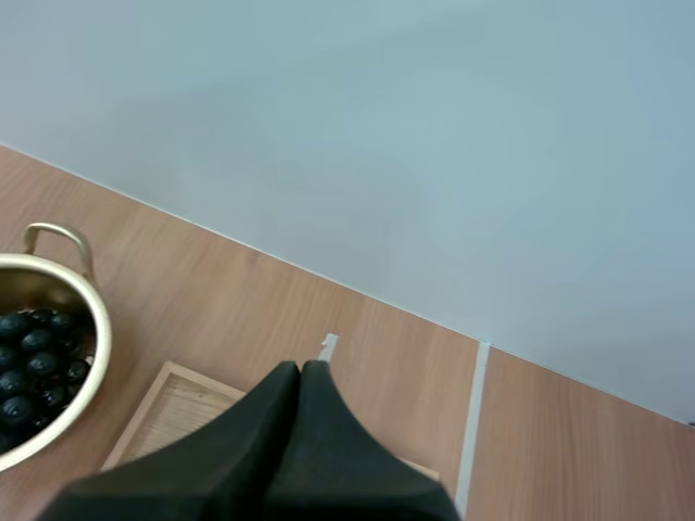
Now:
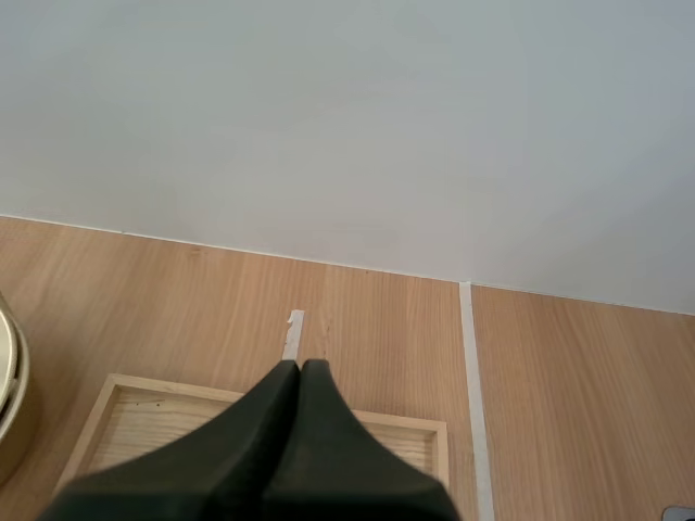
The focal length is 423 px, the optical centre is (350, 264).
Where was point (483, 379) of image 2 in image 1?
[479, 437]
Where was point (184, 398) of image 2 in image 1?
[223, 396]
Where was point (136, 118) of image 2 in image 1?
[239, 150]
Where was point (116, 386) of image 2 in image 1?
[170, 374]
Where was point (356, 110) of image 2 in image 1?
[436, 198]
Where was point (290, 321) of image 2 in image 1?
[324, 344]
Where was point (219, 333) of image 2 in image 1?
[261, 340]
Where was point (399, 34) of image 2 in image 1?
[495, 159]
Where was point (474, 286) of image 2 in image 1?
[492, 347]
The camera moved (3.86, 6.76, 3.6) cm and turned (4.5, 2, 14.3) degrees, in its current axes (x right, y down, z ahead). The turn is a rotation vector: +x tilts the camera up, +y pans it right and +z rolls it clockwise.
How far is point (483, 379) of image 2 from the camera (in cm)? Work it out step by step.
Match in image 1: (479, 437)
Lens distortion: small
Corrected for the turn = (479, 437) rotated by (-4.5, -2, -14.3) degrees = (511, 438)
Disparity in y = 438 - 379 = 59 px
Pixels from centre = 438 - 264 = 174 px
Depth = (focal length * move down - pixels from centre * move ahead) / disparity = (423 * 6.76 - 174 * 3.6) / 59 = (2859.48 - 626.4) / 59 = 2233.08 / 59 = 37.8 cm
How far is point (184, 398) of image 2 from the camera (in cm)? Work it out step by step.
Match in image 1: (223, 396)
Lens distortion: small
Corrected for the turn = (223, 396) rotated by (-4.5, -2, -14.3) degrees = (245, 465)
Disparity in y = 465 - 398 = 67 px
Pixels from centre = 465 - 264 = 201 px
Depth = (focal length * move down - pixels from centre * move ahead) / disparity = (423 * 6.76 - 201 * 3.6) / 67 = (2859.48 - 723.6) / 67 = 2135.88 / 67 = 31.9 cm
